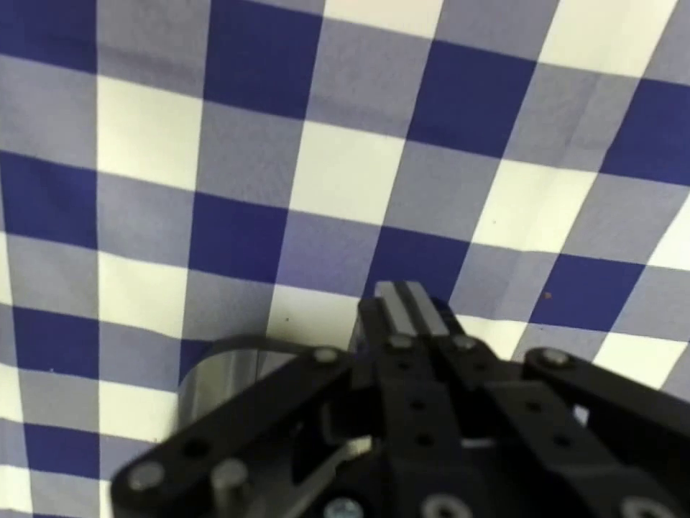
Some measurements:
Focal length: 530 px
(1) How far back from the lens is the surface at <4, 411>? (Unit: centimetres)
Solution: The depth is 29.0 cm.
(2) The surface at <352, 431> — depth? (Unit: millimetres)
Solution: Estimated at 124 mm.
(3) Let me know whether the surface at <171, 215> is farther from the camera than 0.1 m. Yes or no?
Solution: yes
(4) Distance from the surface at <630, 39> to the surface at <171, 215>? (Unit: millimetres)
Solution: The distance is about 204 mm.
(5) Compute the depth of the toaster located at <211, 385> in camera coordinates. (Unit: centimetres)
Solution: It's 23.6 cm away.
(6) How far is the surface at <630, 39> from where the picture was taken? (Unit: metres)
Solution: I'd estimate 0.216 m.
